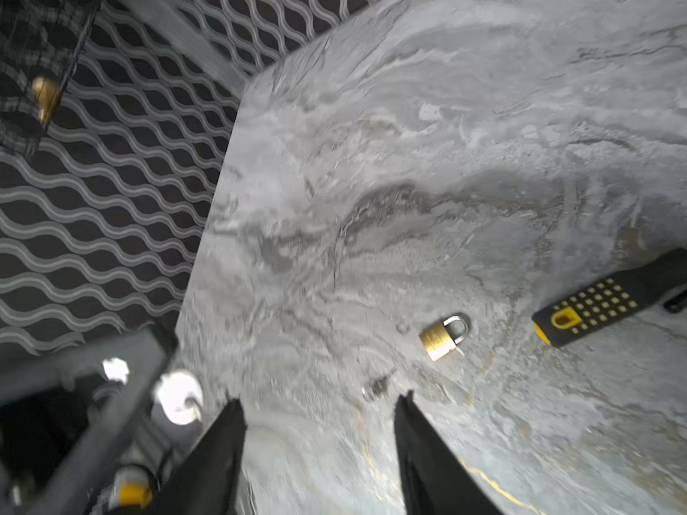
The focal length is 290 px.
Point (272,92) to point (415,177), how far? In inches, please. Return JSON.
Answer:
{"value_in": 15.8}
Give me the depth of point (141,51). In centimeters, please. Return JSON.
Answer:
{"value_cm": 53.9}
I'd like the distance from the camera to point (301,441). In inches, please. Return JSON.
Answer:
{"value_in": 12.9}
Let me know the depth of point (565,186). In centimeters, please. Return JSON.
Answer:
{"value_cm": 25.1}
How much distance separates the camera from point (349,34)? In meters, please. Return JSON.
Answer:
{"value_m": 0.473}
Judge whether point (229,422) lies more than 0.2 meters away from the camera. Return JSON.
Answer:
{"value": false}
